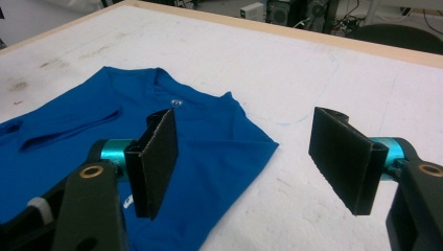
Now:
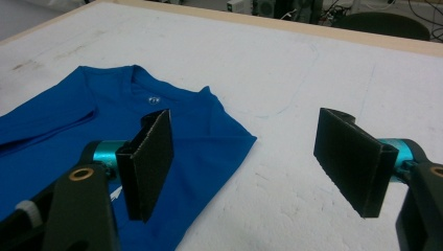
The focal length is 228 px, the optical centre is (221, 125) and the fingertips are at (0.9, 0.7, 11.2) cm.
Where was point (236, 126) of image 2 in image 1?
[258, 132]
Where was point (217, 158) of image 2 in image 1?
[240, 162]
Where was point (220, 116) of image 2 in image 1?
[243, 122]
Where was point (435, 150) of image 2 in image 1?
out of view
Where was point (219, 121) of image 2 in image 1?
[242, 127]
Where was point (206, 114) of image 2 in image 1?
[228, 119]
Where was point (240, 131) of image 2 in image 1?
[262, 137]
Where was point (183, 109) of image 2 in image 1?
[205, 112]
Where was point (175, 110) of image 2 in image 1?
[196, 113]
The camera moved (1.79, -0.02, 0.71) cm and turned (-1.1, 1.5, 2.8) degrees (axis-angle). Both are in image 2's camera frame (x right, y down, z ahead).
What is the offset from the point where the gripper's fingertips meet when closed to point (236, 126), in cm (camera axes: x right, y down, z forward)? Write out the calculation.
Same point in image 1: (258, 132)
Lens distortion: small
Corrected for the turn = (258, 132) rotated by (1.1, -1.5, -2.8) degrees = (252, 126)
Shift in x = 252 - 236 = 16 px
Pixels from centre = 252 - 221 = 31 px
Depth = (focal length × move right - pixels from centre × move ahead) / shift = (228 × 1.79 - 31 × 0.71) / 16 = (408.12 - 22.01) / 16 = 386.11 / 16 = 24.1 cm
Right of the camera = (x - centre x) × depth / focal length = (236 - 221) × 24.1 / 228 = 1.6 cm
Down from the camera = (y - centre y) × depth / focal length = (126 - 125) × 24.1 / 228 = 0.1 cm
From the fingertips = (right, down, depth) - fingertips = (1.6, 0.1, 24.1) - (0.9, 0.7, 11.2) = (0.7, -0.6, 12.9) cm
Between the fingers? no
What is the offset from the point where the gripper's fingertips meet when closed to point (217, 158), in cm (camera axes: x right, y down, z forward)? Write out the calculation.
Same point in image 1: (240, 162)
Lens distortion: small
Corrected for the turn = (240, 162) rotated by (1.1, -1.5, -2.8) degrees = (236, 157)
Shift in x = 236 - 217 = 19 px
Pixels from centre = 236 - 221 = 15 px
Depth = (focal length × move right - pixels from centre × move ahead) / shift = (228 × 1.79 - 15 × 0.71) / 19 = (408.12 - 10.65) / 19 = 397.47 / 19 = 20.9 cm
Right of the camera = (x - centre x) × depth / focal length = (217 - 221) × 20.9 / 228 = -0.4 cm
Down from the camera = (y - centre y) × depth / focal length = (158 - 125) × 20.9 / 228 = 3.0 cm
From the fingertips = (right, down, depth) - fingertips = (-0.4, 3.0, 20.9) - (0.9, 0.7, 11.2) = (-1.3, 2.3, 9.7) cm
Between the fingers? no
